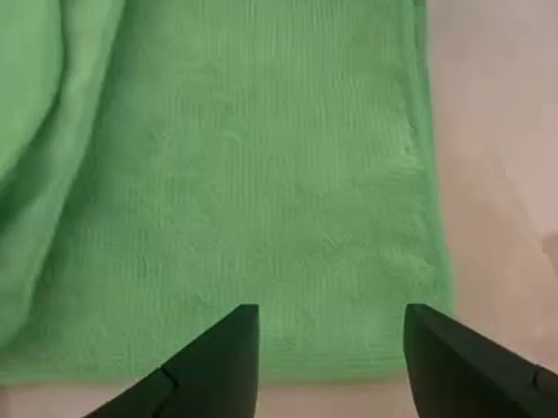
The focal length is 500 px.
fingertip-to-green towel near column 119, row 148 displacement - 0.074 m left; 0.022 m up; 0.084 m forward
